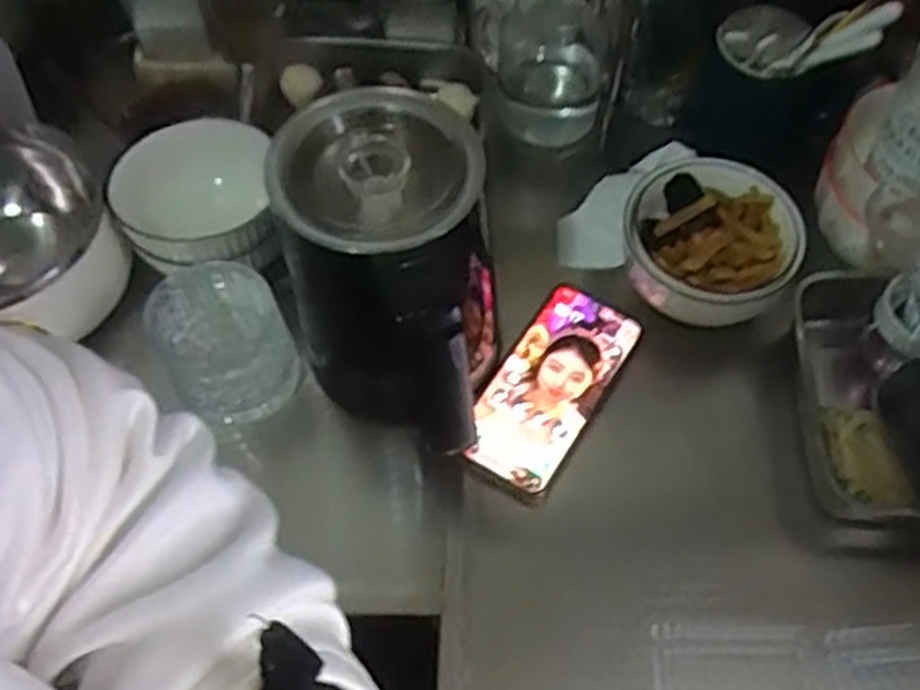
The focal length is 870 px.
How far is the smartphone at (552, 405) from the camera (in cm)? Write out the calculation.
Edges: (601, 302), (490, 480)
Real size across the line of sight ≈ 15.0 cm
Size in pixels = √((601 - 490)² + (480 - 302)²) = 210 px
Distance from the camera = focal length × real size / size in pixels = 870 × 15.0 / 210 = 62.1 cm
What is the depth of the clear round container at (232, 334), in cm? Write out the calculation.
Edges: (187, 266), (259, 421)
Real size across the line of sight ≈ 11.4 cm
Size in pixels = √((259 - 187)² + (421 - 266)²) = 171 px
Distance from the camera = focal length × real size / size in pixels = 870 × 11.4 / 171 = 58.0 cm
